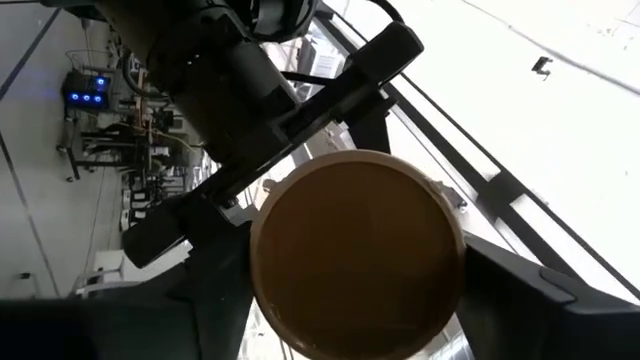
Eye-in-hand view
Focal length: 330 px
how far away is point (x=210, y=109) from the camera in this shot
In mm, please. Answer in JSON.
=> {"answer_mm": 161}
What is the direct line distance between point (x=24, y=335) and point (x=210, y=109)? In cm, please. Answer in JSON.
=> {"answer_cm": 13.9}
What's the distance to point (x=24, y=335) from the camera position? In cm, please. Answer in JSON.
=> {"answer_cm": 3.5}
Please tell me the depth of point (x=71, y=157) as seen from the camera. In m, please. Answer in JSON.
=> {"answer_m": 3.964}
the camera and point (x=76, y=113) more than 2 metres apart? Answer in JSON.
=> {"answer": true}
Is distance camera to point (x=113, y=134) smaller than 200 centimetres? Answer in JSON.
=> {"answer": false}
